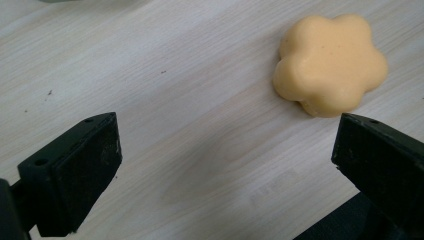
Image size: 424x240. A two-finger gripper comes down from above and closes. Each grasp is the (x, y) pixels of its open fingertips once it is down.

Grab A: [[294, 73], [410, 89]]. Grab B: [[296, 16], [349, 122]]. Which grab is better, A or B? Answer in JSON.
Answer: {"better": "B", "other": "finger_hits_object"}

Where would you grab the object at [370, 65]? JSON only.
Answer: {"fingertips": [[281, 20], [345, 125]]}

